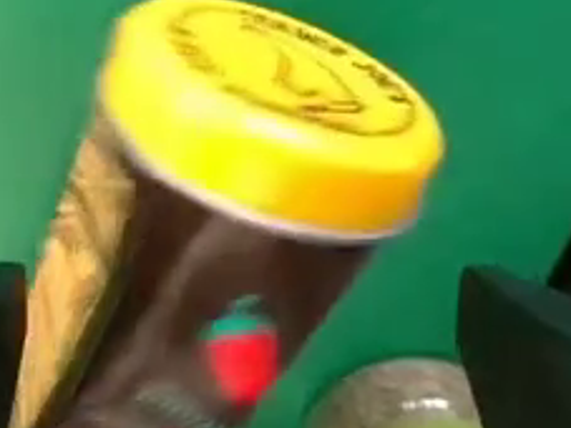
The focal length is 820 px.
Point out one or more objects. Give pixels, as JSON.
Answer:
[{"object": "yellow-lidded jar", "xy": [199, 263]}]

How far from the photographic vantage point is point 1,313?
94 mm

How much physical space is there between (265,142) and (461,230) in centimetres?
9.2

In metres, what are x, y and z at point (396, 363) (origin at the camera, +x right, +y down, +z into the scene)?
(0.022, 0.031, 0.178)

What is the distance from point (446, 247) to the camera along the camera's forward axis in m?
0.171

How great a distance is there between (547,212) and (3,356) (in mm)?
113

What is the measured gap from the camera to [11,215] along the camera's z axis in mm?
155

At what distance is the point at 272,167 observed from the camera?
0.086m

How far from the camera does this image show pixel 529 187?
0.542ft

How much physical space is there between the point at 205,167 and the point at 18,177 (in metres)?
0.078

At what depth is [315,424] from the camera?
18.1 centimetres

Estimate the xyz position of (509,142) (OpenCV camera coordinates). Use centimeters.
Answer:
(4.0, -1.4, 16.0)

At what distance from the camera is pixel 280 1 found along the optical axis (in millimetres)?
139

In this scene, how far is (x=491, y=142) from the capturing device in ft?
0.523
